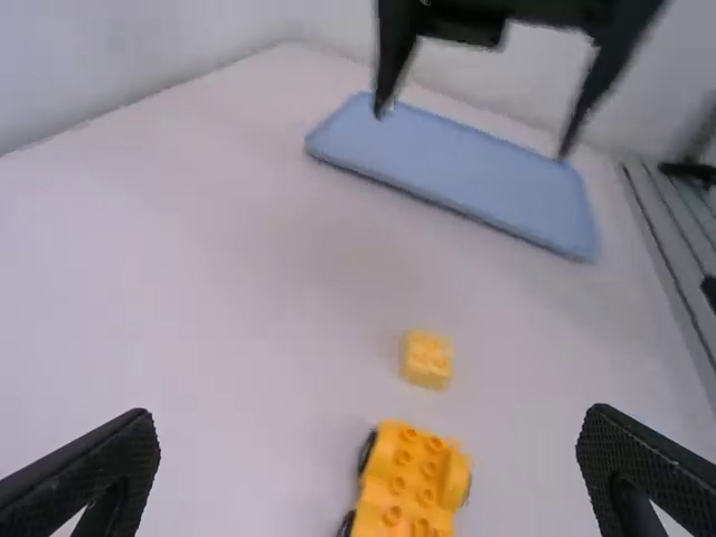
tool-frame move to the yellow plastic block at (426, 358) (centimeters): 4.2 to the right, 12.1 down, 18.5 forward
